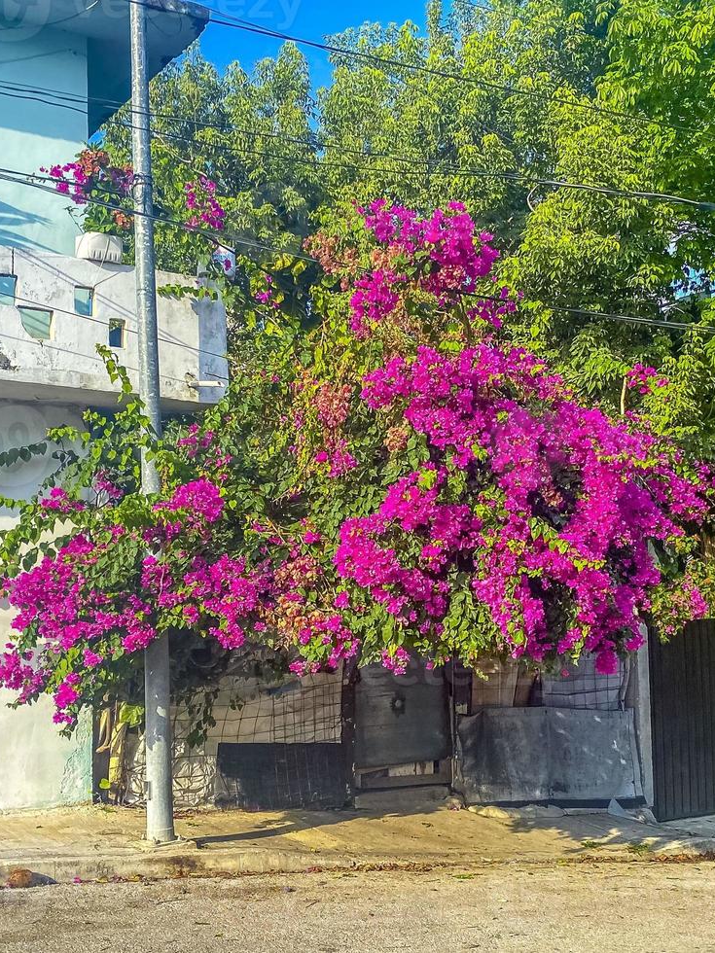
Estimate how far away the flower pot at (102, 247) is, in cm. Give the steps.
Endpoints: (75, 244), (123, 250)
Real size ≈ 40.6 cm
Size in the image = √((123 − 75)² + (250 − 244)²) = 48 px
Focal length ≈ 1240 px
Distance = focal length × real size ÷ size in the image = 1240 × 40.6 ÷ 48 = 1048.8 cm
